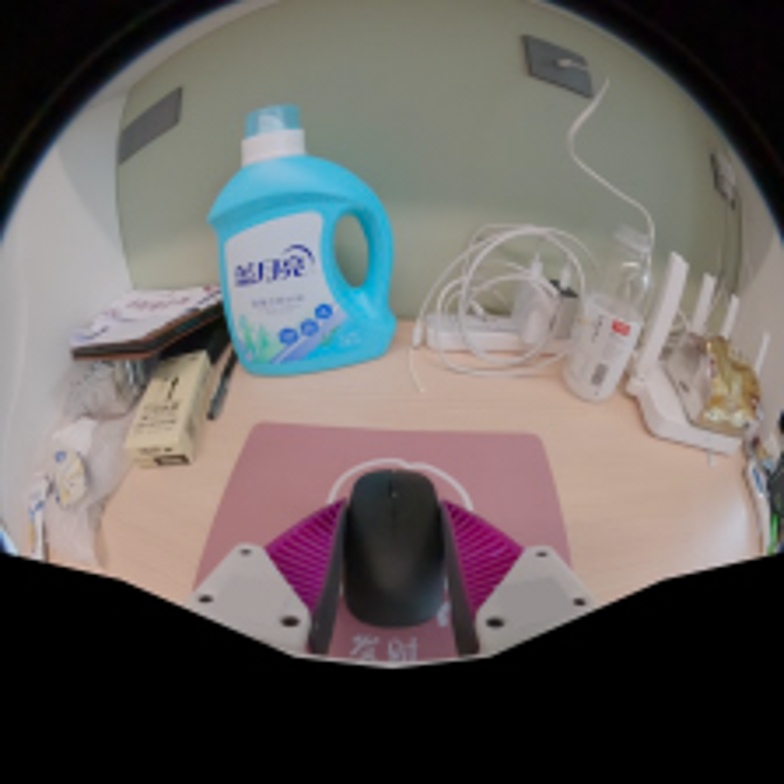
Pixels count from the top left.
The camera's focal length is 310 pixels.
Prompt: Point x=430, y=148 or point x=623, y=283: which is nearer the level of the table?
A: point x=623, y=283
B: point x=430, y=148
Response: A: point x=623, y=283

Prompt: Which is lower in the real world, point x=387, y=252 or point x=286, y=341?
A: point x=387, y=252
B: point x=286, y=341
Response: B: point x=286, y=341

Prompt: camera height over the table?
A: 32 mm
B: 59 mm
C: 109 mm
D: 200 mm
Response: D: 200 mm

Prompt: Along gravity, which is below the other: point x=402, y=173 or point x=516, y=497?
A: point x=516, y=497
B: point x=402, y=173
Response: A: point x=516, y=497

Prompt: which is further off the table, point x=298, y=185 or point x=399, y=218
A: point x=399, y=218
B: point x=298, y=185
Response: B: point x=298, y=185

